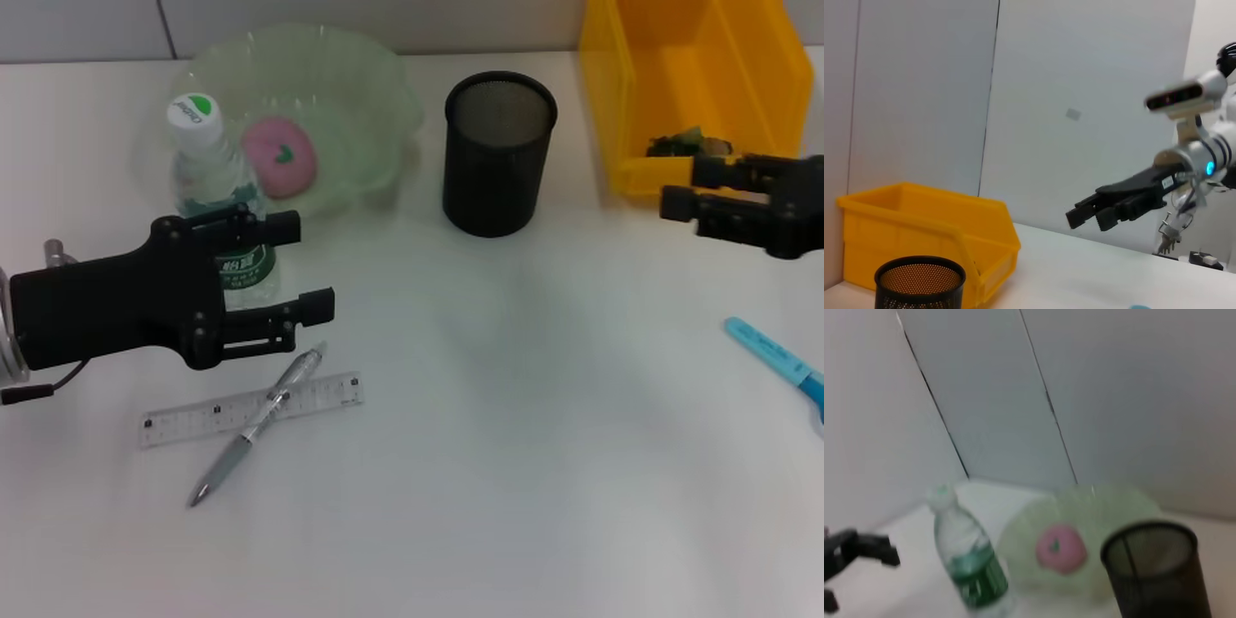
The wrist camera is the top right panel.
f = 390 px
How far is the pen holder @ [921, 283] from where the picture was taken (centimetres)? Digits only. 40.7
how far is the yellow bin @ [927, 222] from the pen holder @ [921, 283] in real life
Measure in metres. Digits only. 0.084
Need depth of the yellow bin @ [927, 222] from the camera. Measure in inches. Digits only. 18.6
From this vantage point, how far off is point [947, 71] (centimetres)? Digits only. 71.1
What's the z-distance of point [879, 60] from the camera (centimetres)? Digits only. 55.0
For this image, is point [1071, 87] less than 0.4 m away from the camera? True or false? false
